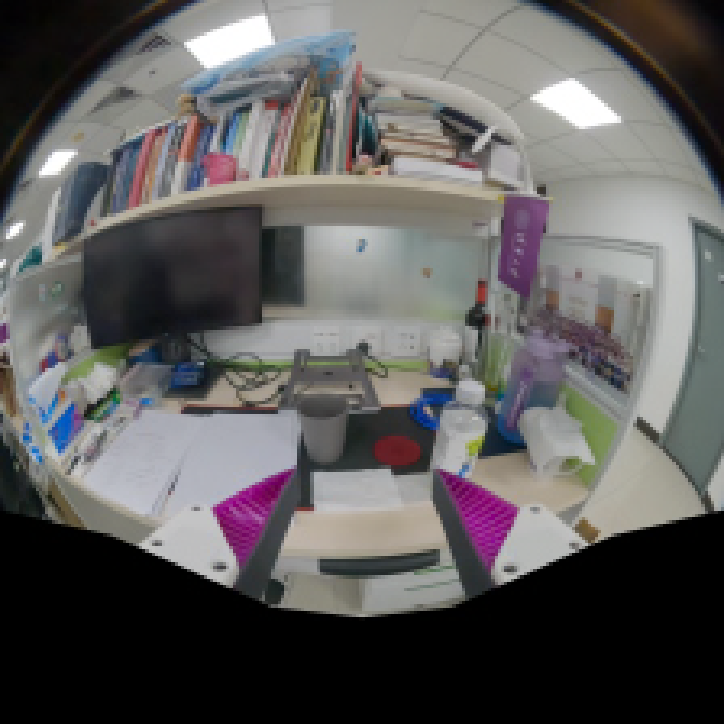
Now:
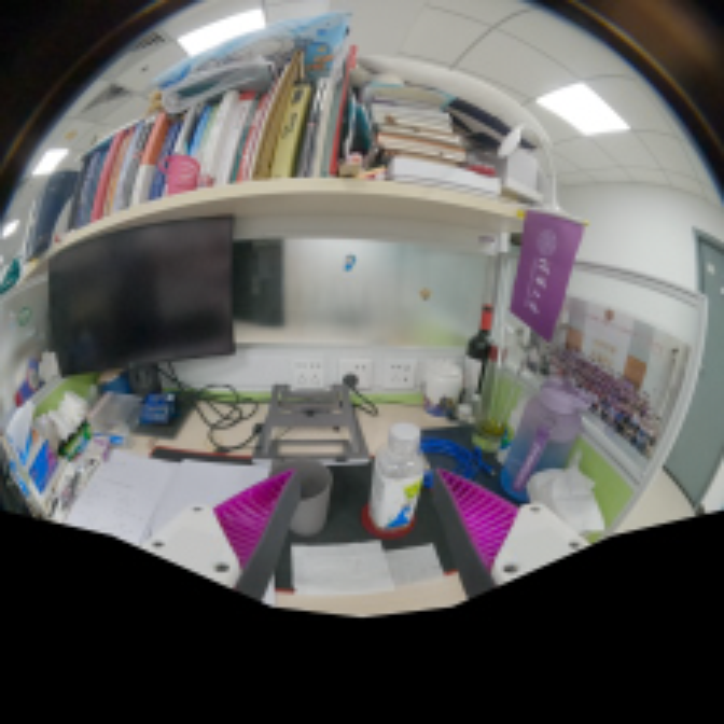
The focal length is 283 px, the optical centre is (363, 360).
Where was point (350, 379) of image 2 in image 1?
[363, 346]
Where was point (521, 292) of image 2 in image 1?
[505, 262]
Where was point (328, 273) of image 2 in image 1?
[342, 255]
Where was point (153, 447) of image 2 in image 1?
[184, 405]
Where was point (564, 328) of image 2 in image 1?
[543, 291]
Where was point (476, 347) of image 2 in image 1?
[474, 317]
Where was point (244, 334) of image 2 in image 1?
[268, 308]
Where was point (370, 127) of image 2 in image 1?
[375, 133]
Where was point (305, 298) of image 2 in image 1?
[323, 277]
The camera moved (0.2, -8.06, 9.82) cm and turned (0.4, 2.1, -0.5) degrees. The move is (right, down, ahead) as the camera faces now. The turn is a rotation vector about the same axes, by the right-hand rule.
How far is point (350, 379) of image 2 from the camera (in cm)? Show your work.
In image 1: (363, 346)
Lens distortion: small
Corrected for the turn = (363, 346) rotated by (-0.4, -2.1, 0.5) degrees = (353, 348)
Disparity in y = 348 − 379 = -31 px
Pixels from centre = 348 − 360 = -12 px
Depth = (focal length × move down − pixels from centre × move ahead) / disparity = (283 × (-8.06) − (-12) × 9.82) / (-31) = (-2280.98 − (-117.84)) / (-31) = -2163.14 / (-31) = 69.8 cm
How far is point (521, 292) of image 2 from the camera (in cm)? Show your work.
In image 1: (505, 262)
Lens distortion: too large to triangulate
Estimated depth ≈ 43.2 cm
